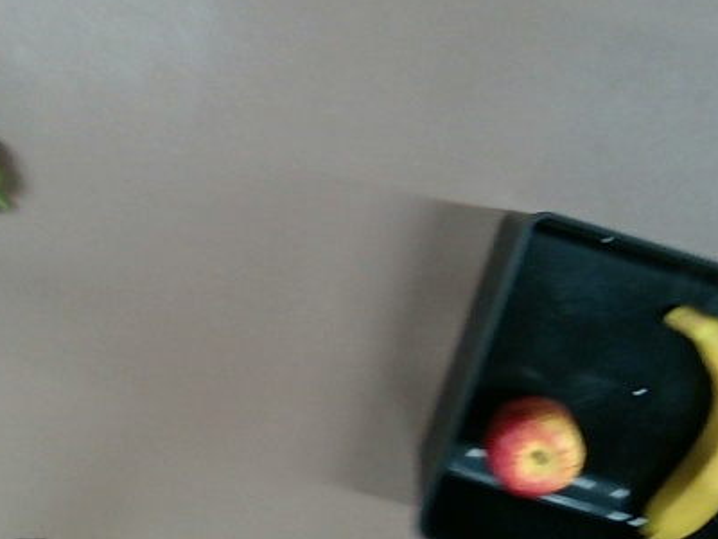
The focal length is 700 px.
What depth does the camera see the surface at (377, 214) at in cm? 53.9 centimeters.
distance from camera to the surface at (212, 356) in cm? 55.9 centimeters.
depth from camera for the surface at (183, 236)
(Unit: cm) 53.9 centimeters.
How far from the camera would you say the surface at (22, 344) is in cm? 55.5 centimeters.
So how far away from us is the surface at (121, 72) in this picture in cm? 51.6 centimeters.
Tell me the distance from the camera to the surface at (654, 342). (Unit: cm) 56.0 centimeters.
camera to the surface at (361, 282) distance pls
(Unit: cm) 54.9 centimeters.
